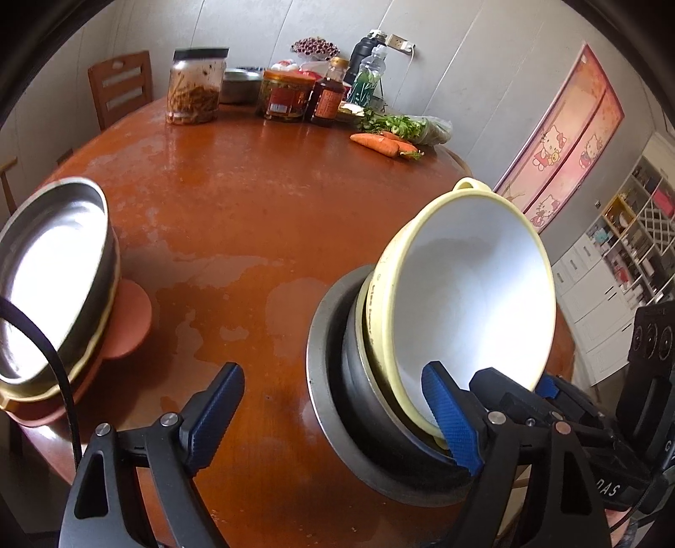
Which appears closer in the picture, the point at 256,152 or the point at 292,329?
the point at 292,329

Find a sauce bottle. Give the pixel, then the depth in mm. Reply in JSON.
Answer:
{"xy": [329, 92], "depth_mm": 375}

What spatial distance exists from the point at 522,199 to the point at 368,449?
2160 mm

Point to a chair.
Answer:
(122, 84)

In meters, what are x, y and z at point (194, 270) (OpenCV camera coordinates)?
(-0.099, -0.017, 0.163)

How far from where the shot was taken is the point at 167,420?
64 millimetres

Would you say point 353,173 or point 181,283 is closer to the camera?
point 181,283

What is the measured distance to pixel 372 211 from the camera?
0.282 metres

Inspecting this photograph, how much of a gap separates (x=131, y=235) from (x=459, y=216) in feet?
0.757

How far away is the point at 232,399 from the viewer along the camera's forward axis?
0.095 meters

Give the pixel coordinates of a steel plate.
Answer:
(55, 269)

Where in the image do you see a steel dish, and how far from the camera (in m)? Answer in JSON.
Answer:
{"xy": [240, 84], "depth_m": 0.369}

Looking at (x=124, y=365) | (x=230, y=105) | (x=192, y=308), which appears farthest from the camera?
(x=230, y=105)

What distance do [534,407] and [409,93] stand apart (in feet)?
4.523

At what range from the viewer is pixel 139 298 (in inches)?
4.32

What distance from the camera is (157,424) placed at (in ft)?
0.201

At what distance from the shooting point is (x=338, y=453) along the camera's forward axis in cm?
8.7

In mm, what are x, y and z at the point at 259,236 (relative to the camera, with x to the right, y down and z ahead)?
(-62, -48, 203)

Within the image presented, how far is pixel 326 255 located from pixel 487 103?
59.67 inches

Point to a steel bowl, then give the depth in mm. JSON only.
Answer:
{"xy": [337, 404], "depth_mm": 100}

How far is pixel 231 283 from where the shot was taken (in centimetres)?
16.8

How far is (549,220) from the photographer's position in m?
1.676
